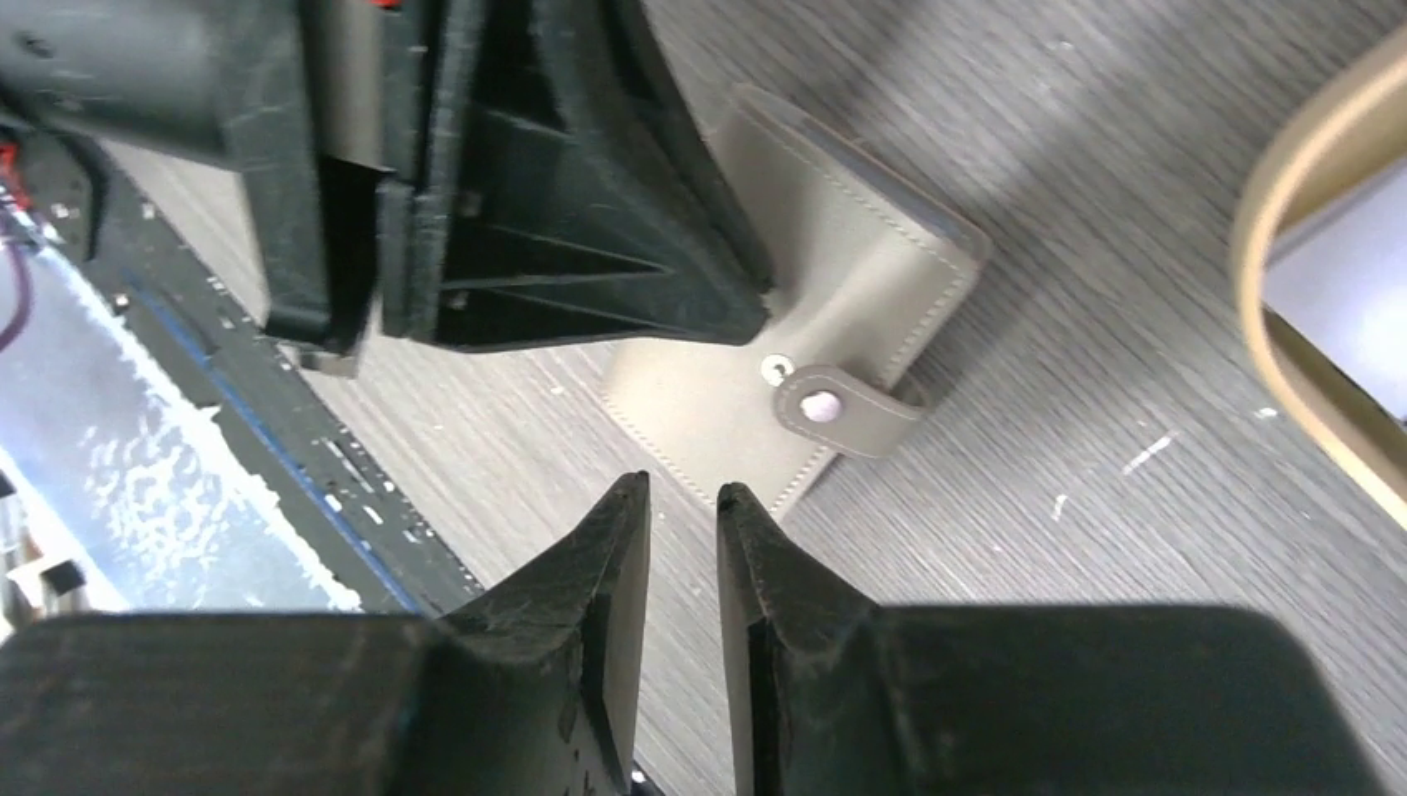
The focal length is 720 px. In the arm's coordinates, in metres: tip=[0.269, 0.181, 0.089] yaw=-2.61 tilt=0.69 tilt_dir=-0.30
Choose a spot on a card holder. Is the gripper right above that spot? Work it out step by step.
Card holder: pixel (749, 413)
Going straight down, the gripper lands at: (765, 422)
Error right in the picture ≈ -0.011 m
Error up in the picture ≈ -0.004 m
Picture right, in the arm's axes = (cos(yaw), sin(yaw)) = (cos(-2.61), sin(-2.61)) = (-0.862, -0.507)
Picture up, in the arm's axes = (-sin(yaw), cos(yaw)) = (0.507, -0.862)
Move = error right × picture right + error up × picture up = -0.011 × (-0.862, -0.507) + (-0.004) × (0.507, -0.862) = (0.007, 0.009) m
Target = tip + move = (0.269, 0.181) + (0.007, 0.009) = (0.276, 0.190) m
Distance to move = √(0.007² + 0.009²) = 0.011 m
Lined up (within 0.02 m)? 0.011 < 0.02, so yes
